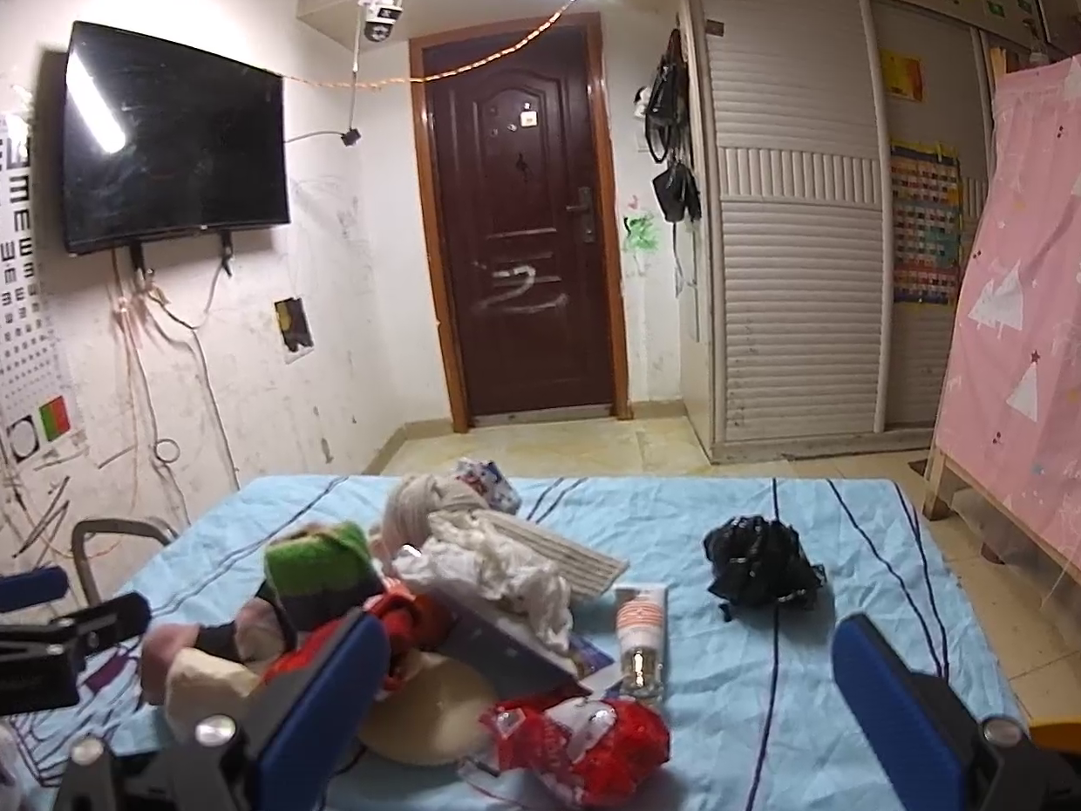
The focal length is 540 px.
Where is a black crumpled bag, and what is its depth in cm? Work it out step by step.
Location: (760, 561)
Edges: (757, 515), (770, 608)
Size in pixels = √((770 - 757)² + (608 - 515)²) = 94 px
True size ≈ 4.8 cm
Distance = focal length · true size / size in pixels = 540 · 4.8 / 94 = 27.6 cm
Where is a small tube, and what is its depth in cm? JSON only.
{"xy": [642, 635], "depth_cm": 24.0}
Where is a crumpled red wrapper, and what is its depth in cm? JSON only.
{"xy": [586, 739], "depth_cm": 17.0}
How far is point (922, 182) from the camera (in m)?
1.690
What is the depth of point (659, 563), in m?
0.313
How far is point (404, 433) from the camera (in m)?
2.666
